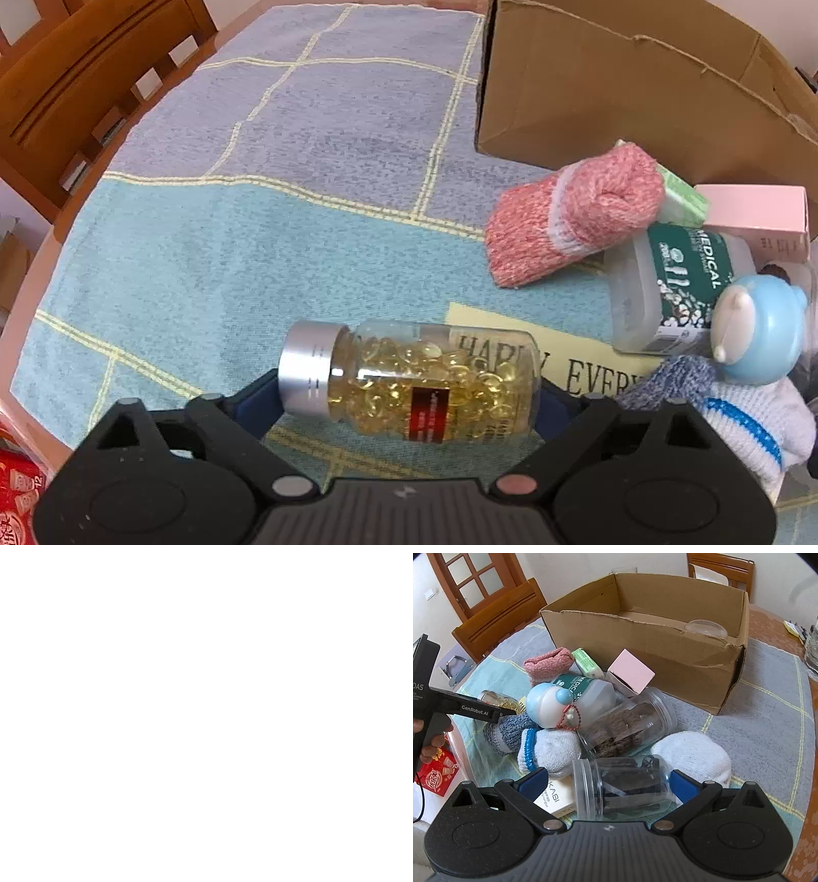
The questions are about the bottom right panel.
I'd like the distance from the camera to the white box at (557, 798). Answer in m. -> 0.167 m
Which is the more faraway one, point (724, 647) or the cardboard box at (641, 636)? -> the cardboard box at (641, 636)
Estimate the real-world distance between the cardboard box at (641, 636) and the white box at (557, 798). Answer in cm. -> 18.3 cm
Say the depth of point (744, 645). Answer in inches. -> 4.6 in
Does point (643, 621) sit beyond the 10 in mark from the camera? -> yes
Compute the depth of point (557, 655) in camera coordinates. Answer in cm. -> 23.2 cm
